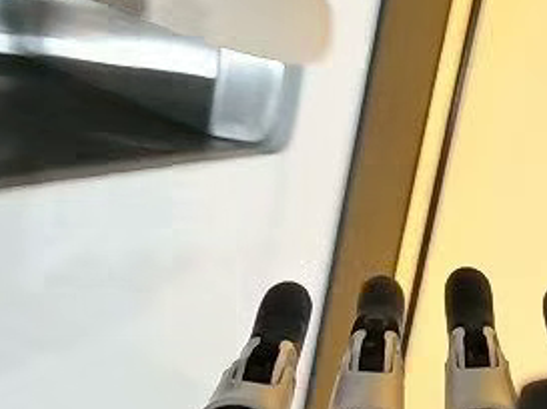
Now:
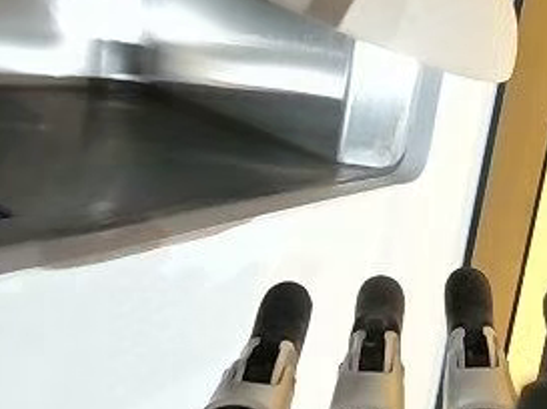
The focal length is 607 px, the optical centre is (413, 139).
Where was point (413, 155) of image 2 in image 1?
[281, 131]
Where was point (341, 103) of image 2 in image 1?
[212, 82]
